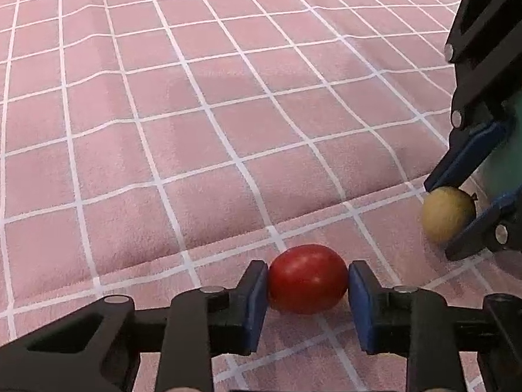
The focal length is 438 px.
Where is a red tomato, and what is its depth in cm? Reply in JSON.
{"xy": [307, 286], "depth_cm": 14.3}
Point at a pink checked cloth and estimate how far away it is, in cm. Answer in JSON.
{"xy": [75, 127], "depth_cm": 20.4}
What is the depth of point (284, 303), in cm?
14.6
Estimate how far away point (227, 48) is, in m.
0.278
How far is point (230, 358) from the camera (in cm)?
14.4
